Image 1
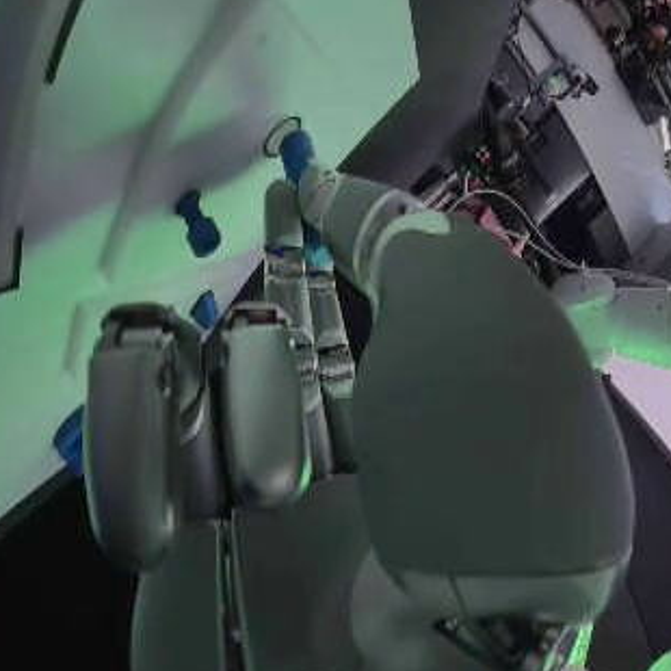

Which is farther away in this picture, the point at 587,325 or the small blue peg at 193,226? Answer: Looks like the point at 587,325.
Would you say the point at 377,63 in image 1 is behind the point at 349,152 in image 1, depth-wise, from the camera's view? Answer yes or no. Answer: No
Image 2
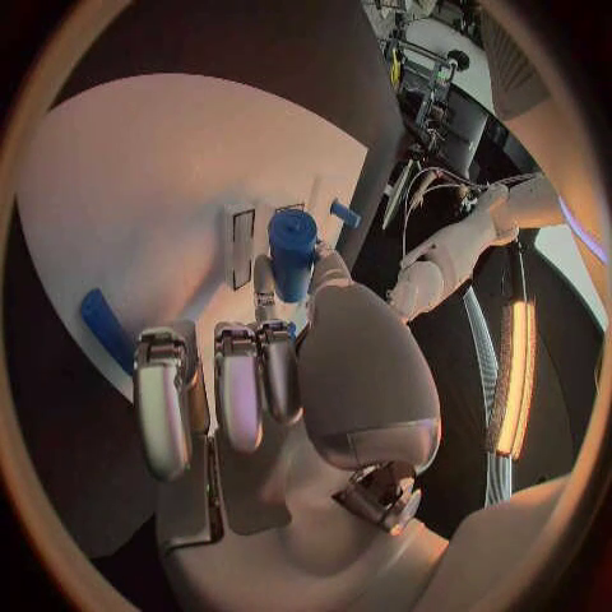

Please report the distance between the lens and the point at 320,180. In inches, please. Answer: The camera is 7.3 inches from the point at 320,180.
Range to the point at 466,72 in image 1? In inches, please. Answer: I'd estimate 9.2 inches.
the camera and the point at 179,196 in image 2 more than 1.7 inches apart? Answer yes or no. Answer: Yes
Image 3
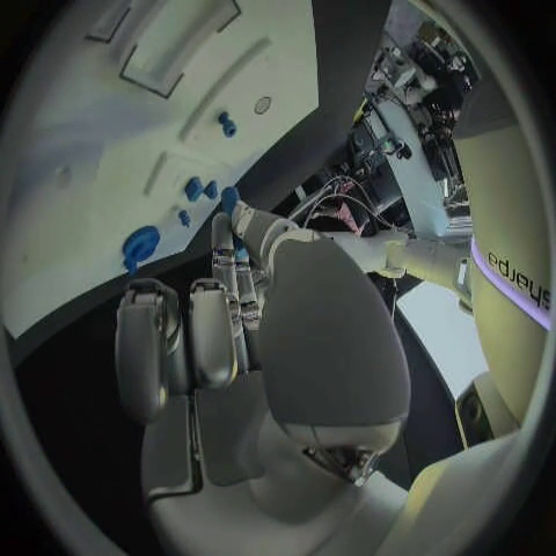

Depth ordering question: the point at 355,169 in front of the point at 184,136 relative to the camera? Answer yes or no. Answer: No
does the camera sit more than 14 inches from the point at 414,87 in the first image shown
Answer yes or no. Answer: No
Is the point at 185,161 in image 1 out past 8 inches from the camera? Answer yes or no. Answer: No
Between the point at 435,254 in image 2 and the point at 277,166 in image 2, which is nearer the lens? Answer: The point at 277,166 in image 2 is in front.
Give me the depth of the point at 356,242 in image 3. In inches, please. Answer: The camera is 14.2 inches from the point at 356,242 in image 3.
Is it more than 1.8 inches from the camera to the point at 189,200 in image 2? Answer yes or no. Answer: Yes
